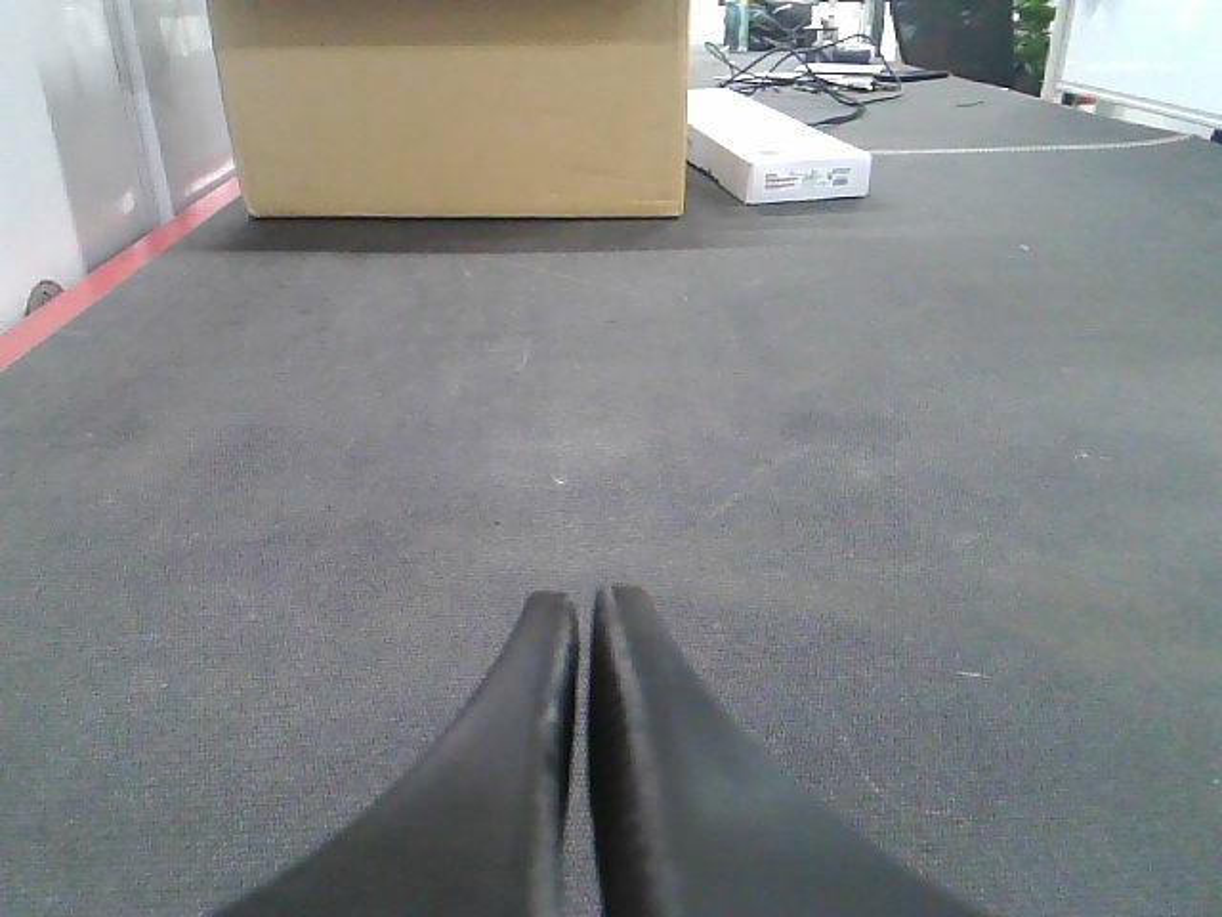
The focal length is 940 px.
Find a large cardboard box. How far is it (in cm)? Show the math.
Pixel: (367, 106)
Opposite edges: (226, 107), (684, 107)
Apparent span = 684 - 226 = 458 px
Physical span ~ 44.6 cm
Depth = focal length * physical span / apparent span = 940 * 44.6 / 458 = 91.5 cm
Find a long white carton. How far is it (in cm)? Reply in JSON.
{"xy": [757, 151], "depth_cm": 104.9}
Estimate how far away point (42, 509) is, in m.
0.466
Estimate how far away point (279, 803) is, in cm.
30.3
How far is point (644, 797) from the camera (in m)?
0.074
